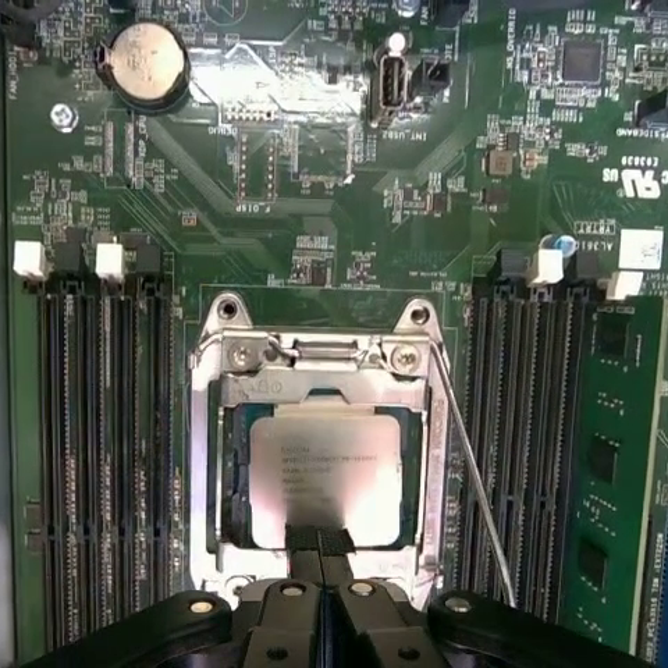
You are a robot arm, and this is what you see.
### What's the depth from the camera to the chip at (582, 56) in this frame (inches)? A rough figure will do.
approx. 6 in

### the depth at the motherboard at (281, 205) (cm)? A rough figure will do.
approx. 16 cm

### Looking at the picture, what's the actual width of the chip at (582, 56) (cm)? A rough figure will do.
approx. 1 cm

